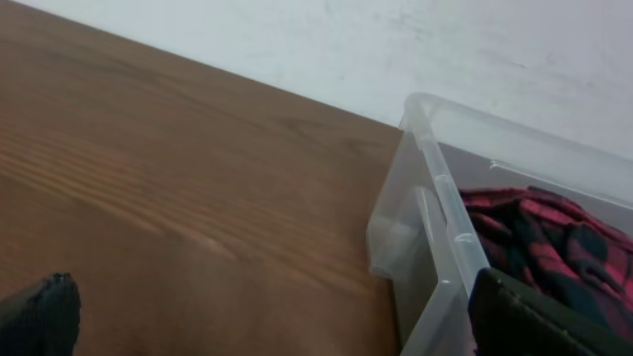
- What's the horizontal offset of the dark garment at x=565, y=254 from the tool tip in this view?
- Right 19.3 cm
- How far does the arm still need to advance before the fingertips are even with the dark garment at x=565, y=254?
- Roughly 13.5 cm
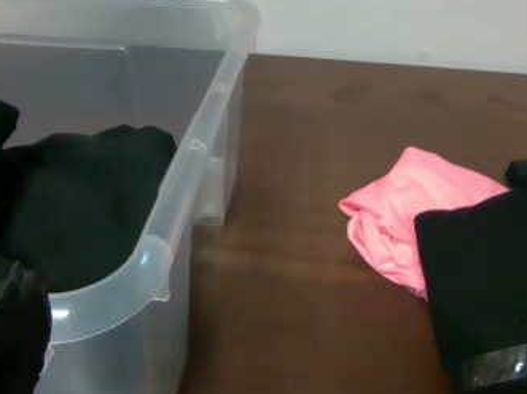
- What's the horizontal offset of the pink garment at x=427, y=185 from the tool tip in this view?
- Right 8.2 cm
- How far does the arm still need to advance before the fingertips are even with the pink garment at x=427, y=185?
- Roughly 23.1 cm
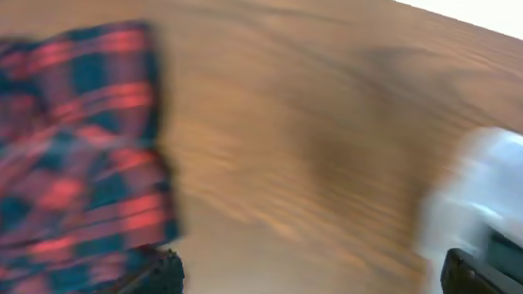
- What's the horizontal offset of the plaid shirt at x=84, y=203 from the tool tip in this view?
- Left 22.9 cm
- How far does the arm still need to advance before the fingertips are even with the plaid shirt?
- Roughly 19.4 cm
